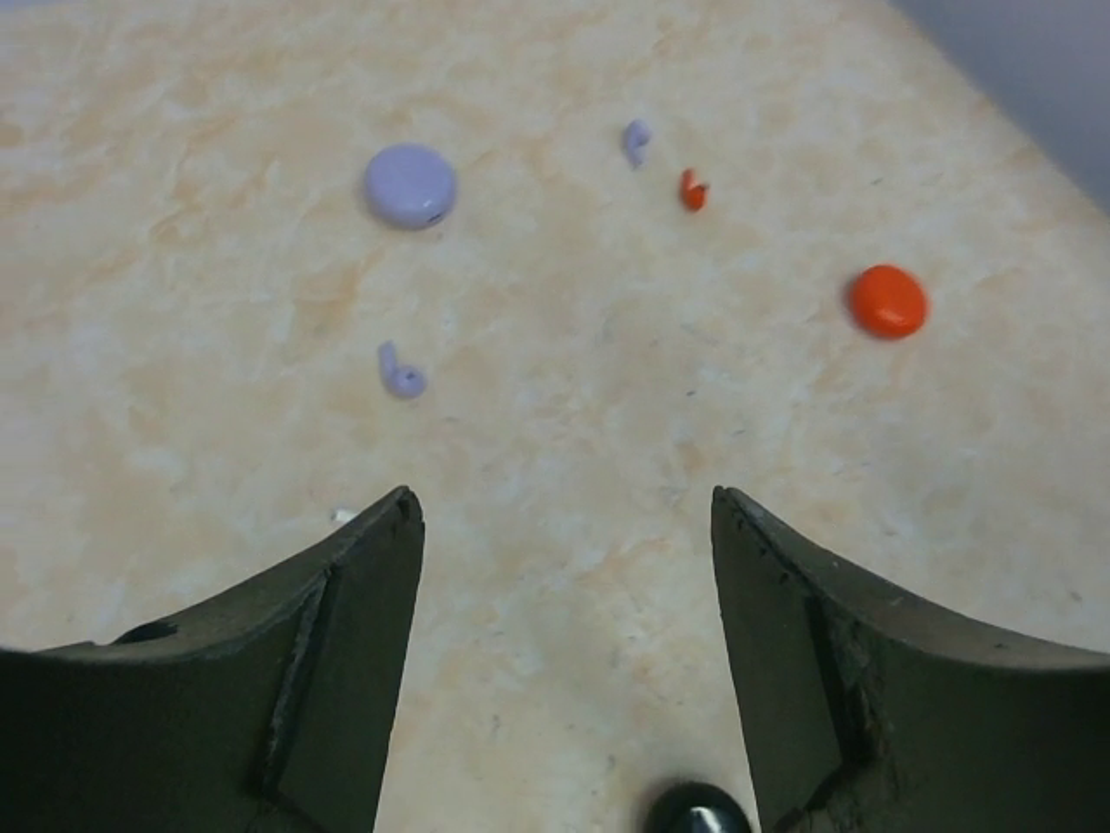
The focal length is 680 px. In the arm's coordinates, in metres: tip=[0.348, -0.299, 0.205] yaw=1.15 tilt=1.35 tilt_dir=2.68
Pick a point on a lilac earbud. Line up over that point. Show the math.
Lilac earbud: pixel (403, 380)
Spot straight below the gripper: (496, 639)
Offset right in the picture: about -0.055 m
Offset up in the picture: about 0.118 m
Picture right, in the arm's axes = (cos(yaw), sin(yaw)) = (cos(1.15), sin(1.15)) = (0.408, 0.913)
Picture up, in the arm's axes = (-sin(yaw), cos(yaw)) = (-0.913, 0.408)
Move = offset right * picture right + offset up * picture up = -0.055 * (0.408, 0.913) + 0.118 * (-0.913, 0.408) = (-0.130, -0.002) m
Goal = tip + move = (0.348, -0.299) + (-0.130, -0.002) = (0.218, -0.301) m
Distance to move = sqrt((-0.130)^2 + (-0.002)^2) = 0.130 m
Lined up before the move (within 0.02 m)? 0.130 >= 0.02, so no
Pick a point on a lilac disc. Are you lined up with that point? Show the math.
Lilac disc: pixel (410, 181)
Spot straight below the gripper: (496, 639)
Offset right in the picture: about -0.064 m
Offset up in the picture: about 0.233 m
Picture right, in the arm's axes = (cos(yaw), sin(yaw)) = (cos(1.15), sin(1.15)) = (0.408, 0.913)
Picture up, in the arm's axes = (-sin(yaw), cos(yaw)) = (-0.913, 0.408)
Move = offset right * picture right + offset up * picture up = -0.064 * (0.408, 0.913) + 0.233 * (-0.913, 0.408) = (-0.239, 0.037) m
Goal = tip + move = (0.348, -0.299) + (-0.239, 0.037) = (0.109, -0.262) m
Distance to move = sqrt((-0.239)^2 + 0.037^2) = 0.242 m
Lined up (within 0.02 m)? 0.242 >= 0.02, so no
